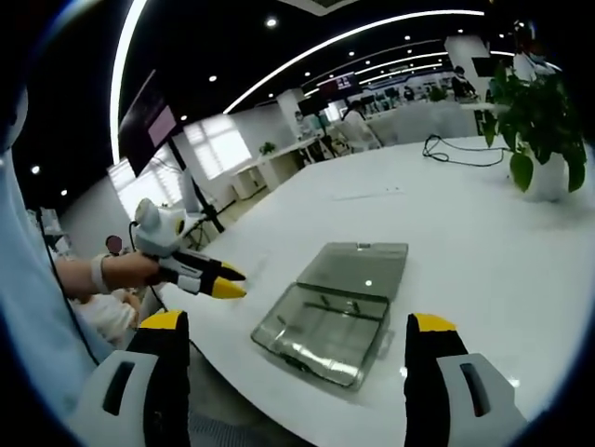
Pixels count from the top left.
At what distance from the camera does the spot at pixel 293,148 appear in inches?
142.3 in.
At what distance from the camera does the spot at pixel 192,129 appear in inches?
165.6 in.
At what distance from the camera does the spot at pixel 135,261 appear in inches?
8.6 in.
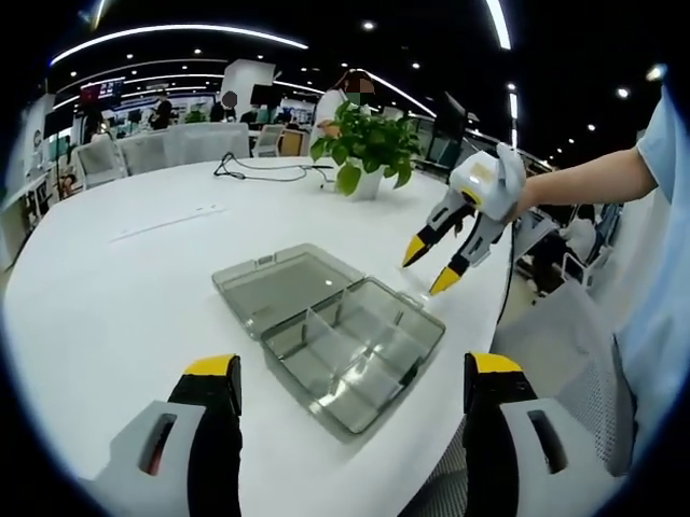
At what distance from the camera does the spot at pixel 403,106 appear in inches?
177.7 in.
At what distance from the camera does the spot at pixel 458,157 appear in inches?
69.6 in.
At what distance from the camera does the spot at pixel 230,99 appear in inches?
108.6 in.
